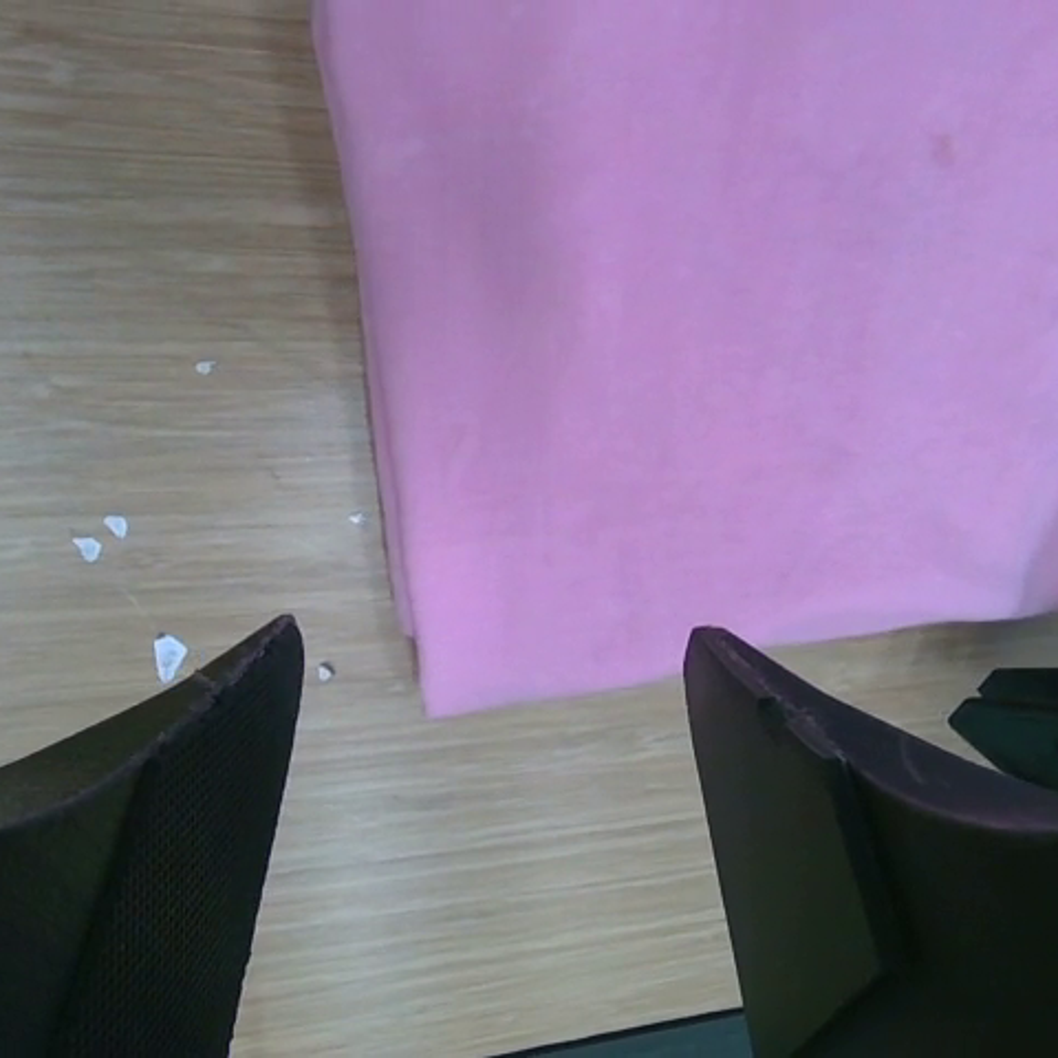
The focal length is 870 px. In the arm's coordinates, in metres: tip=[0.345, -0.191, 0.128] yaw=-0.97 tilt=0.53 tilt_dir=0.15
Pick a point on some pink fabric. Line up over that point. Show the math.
Pink fabric: at (754, 296)
Spot straight below the gripper: (420, 479)
Offset right in the picture ≈ 0.087 m
Offset up in the picture ≈ 0.044 m
Picture right, in the arm's axes = (cos(yaw), sin(yaw)) = (cos(-0.97), sin(-0.97)) = (0.565, -0.825)
Picture up, in the arm's axes = (-sin(yaw), cos(yaw)) = (0.825, 0.565)
Move = offset right × picture right + offset up × picture up = 0.087 × (0.565, -0.825) + 0.044 × (0.825, 0.565) = (0.085, -0.047) m
Goal = tip + move = (0.345, -0.191) + (0.085, -0.047) = (0.430, -0.238) m
Distance to move = √(0.085² + (-0.047)²) = 0.097 m
Lined up to begin with (within 0.02 m)? 0.097 ≥ 0.02, so no
